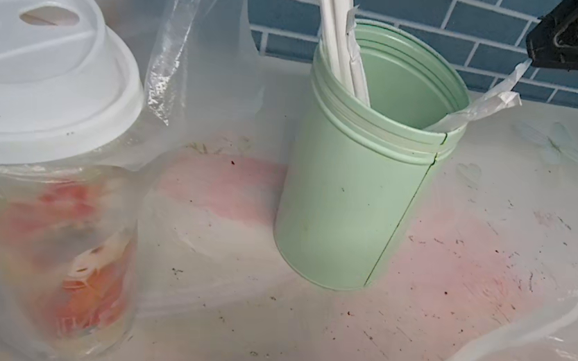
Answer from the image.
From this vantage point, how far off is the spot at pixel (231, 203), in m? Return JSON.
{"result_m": 0.420}
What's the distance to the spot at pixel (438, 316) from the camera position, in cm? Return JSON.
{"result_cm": 38.1}
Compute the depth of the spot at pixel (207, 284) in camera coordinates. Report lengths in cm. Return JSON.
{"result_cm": 36.2}
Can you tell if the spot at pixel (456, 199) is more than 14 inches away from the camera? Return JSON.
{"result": true}
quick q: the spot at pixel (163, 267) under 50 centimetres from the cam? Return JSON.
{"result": true}
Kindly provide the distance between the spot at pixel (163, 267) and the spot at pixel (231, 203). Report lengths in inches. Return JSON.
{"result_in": 3.2}
